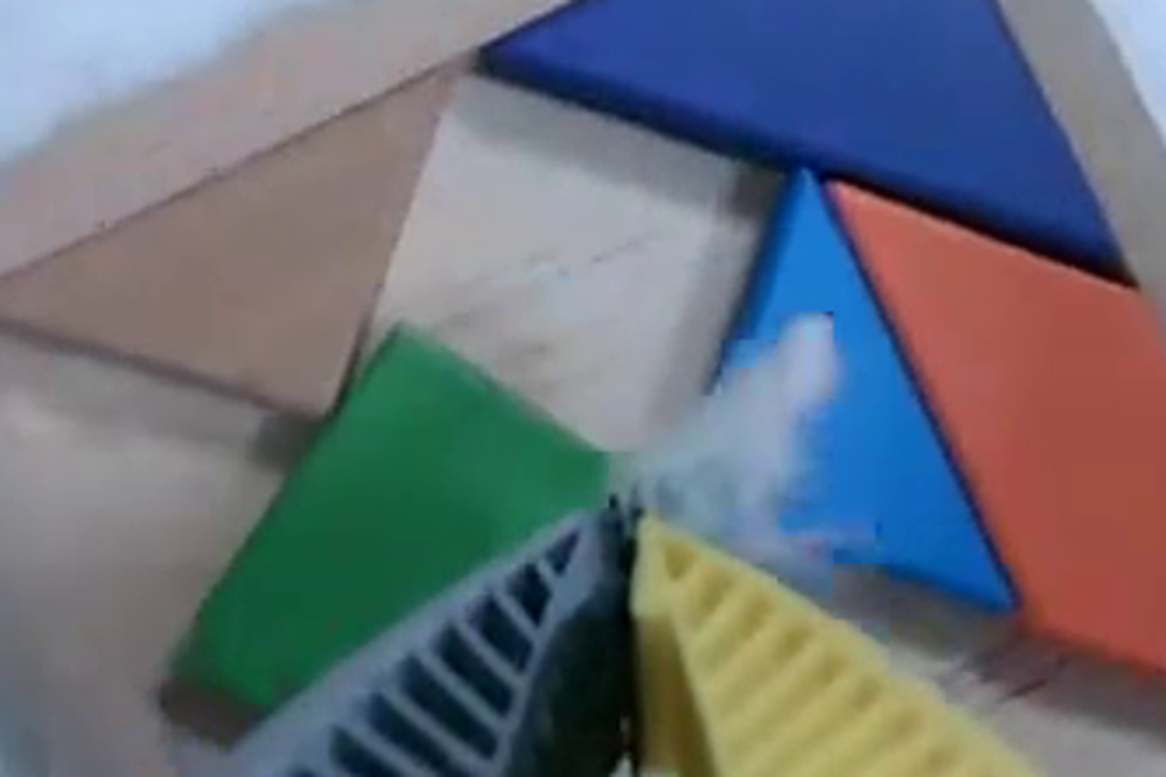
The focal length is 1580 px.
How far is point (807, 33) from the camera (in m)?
0.157
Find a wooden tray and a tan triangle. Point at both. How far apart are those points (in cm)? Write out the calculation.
Wooden tray: at (390, 33), depth ≈ 15.2 cm
Tan triangle: at (250, 267), depth ≈ 15.2 cm
Offset in the image plane ≈ 2.6 cm
Depth offset = 15.2 − 15.2 = 0.0 cm
Distance = √(offset in the image plane² + depth offset²) = √(2.6² + 0.0²) = 2.6 cm
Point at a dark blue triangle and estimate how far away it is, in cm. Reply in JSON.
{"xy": [810, 40], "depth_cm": 15.7}
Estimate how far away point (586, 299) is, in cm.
15.8
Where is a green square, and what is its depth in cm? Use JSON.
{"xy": [390, 512], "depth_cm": 14.9}
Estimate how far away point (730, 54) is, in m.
0.156
